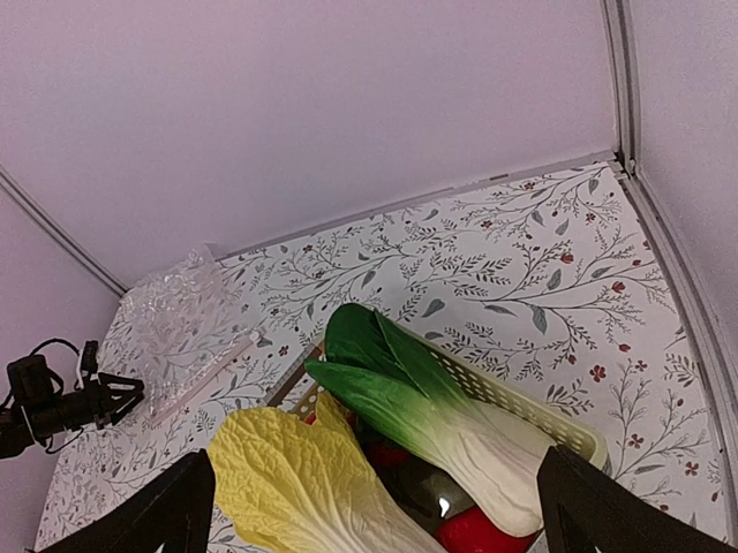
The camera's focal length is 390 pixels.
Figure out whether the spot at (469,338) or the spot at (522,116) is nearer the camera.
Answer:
the spot at (469,338)
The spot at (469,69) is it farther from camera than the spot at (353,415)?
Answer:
yes
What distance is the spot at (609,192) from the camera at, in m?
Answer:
0.456 m
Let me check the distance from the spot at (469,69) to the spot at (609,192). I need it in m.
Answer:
0.249 m
